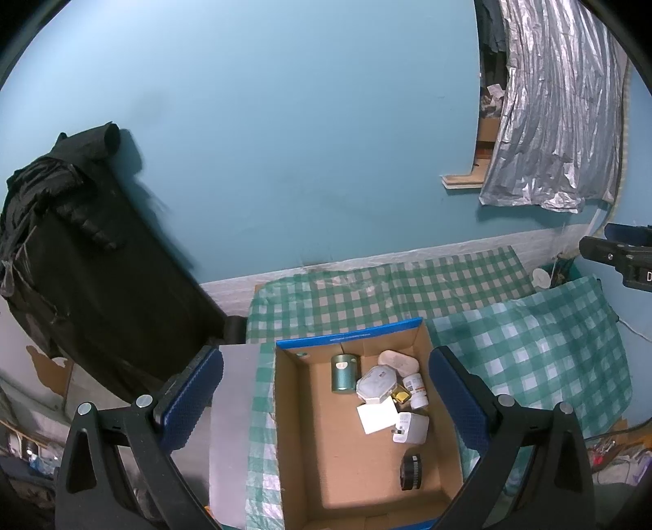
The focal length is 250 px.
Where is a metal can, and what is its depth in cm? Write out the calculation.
Location: (344, 372)
Edge pixels: (331, 373), (361, 373)
Span in the image = 361 - 331 = 30 px
True span ≈ 4.8 cm
Distance from the camera = focal length * true span / span in the image = 250 * 4.8 / 30 = 40.0 cm
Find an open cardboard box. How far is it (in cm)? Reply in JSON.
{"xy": [302, 428], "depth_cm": 36.0}
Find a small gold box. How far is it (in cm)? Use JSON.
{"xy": [399, 396], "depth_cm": 33.9}
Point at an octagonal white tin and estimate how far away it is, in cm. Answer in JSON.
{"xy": [376, 383], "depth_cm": 35.0}
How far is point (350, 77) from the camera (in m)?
0.445
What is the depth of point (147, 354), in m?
0.619
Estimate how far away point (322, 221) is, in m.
0.794
